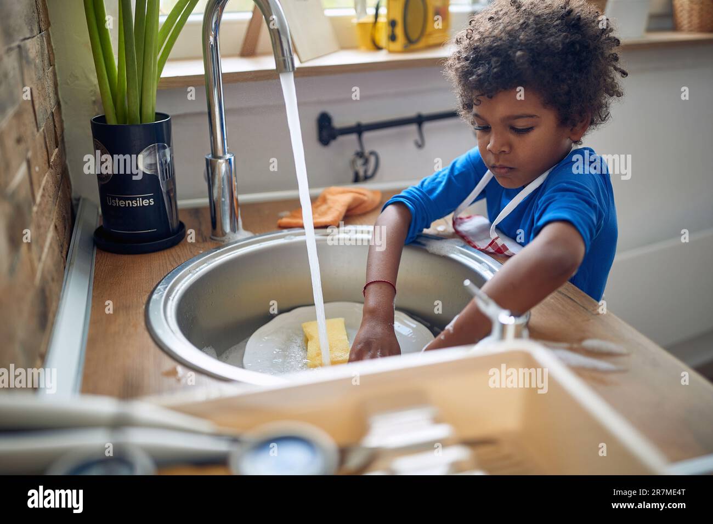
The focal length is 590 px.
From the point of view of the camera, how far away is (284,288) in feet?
3.86

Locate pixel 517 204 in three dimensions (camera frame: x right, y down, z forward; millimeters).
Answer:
(287, -102, 1057)

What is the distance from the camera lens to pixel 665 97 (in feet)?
6.19

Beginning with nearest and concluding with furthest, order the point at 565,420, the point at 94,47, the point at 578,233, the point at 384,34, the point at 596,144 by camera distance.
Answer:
1. the point at 565,420
2. the point at 578,233
3. the point at 94,47
4. the point at 384,34
5. the point at 596,144

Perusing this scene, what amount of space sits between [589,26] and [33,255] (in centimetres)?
92

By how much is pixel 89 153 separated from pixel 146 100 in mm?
302

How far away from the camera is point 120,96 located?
100cm

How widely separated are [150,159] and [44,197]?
21 centimetres

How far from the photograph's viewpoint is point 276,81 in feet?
4.31

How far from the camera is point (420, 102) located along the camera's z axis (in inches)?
59.7

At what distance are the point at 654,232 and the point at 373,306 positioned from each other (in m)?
1.49

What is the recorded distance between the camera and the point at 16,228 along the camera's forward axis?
625mm

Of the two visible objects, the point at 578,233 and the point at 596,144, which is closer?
the point at 578,233

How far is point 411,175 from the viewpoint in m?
1.57

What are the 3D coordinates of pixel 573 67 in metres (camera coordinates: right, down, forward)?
(0.36, -0.32, 0.98)

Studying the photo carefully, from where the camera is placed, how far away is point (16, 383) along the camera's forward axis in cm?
57

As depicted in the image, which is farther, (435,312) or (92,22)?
(435,312)

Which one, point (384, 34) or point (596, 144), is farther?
point (596, 144)

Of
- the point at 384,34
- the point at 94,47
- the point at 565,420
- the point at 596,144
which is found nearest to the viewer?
the point at 565,420

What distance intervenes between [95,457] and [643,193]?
6.50 feet

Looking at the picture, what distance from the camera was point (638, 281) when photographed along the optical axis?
195cm

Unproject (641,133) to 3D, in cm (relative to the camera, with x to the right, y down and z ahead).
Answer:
(92, -41, 191)

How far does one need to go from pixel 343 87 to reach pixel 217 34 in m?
0.49
